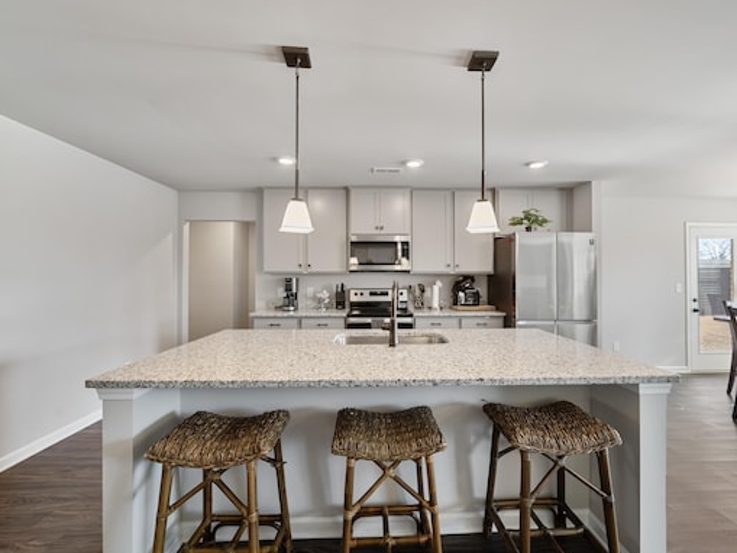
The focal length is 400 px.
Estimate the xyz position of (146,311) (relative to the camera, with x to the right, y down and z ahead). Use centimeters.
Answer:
(-231, 37, 437)

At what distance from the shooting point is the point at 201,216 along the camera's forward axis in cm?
499

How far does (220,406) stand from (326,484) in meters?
0.64

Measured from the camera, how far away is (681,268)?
16.2 feet

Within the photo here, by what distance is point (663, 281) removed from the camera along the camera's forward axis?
493 cm

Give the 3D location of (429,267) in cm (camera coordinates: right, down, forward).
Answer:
(72, -11, 468)

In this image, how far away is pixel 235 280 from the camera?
632cm

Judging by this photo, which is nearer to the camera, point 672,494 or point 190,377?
point 190,377

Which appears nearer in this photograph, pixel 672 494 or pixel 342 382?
pixel 342 382

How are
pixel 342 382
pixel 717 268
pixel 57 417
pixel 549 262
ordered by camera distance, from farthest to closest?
pixel 717 268, pixel 549 262, pixel 57 417, pixel 342 382

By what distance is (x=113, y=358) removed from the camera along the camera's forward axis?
3.88m

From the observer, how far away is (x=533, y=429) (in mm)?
1584

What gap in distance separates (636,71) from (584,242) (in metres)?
2.38

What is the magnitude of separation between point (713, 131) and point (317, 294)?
399cm

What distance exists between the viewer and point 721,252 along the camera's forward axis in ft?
16.5

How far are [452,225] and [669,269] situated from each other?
2906 millimetres

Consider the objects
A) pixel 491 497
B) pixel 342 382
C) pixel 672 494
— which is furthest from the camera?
pixel 672 494

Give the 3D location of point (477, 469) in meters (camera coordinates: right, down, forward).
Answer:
(0.54, 0.96, 2.00)

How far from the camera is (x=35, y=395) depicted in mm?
3049

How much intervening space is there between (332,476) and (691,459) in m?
2.52

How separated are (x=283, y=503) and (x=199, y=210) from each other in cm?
397

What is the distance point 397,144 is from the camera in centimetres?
314

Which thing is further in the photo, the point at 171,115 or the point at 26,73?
the point at 171,115
